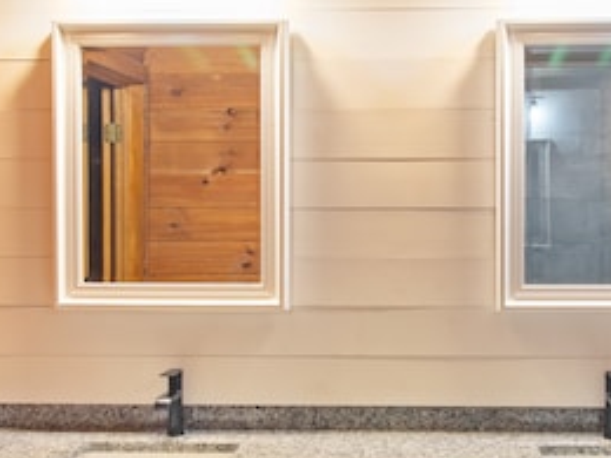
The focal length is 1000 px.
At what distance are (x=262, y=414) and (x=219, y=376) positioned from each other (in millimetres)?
149

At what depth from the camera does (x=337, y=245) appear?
2.60 m

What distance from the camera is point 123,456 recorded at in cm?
252

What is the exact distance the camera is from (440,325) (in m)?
2.56

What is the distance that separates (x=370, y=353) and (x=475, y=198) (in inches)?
19.1

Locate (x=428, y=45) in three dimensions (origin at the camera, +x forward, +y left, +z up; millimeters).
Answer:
(2589, -319, 466)

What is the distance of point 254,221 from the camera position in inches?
103

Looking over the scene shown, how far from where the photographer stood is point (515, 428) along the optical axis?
8.24 feet

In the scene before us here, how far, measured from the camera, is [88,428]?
8.72 ft

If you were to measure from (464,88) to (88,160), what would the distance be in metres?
0.98

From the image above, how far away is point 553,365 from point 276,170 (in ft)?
2.86

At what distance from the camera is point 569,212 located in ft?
8.22

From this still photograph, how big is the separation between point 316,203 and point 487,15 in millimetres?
648

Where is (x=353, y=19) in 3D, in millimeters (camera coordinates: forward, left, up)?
(2617, -128, 531)

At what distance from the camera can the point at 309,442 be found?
2465mm

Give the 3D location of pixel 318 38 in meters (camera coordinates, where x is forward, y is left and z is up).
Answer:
(2.63, -0.04, 0.48)

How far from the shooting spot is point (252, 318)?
2.62 m

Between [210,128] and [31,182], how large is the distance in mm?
494
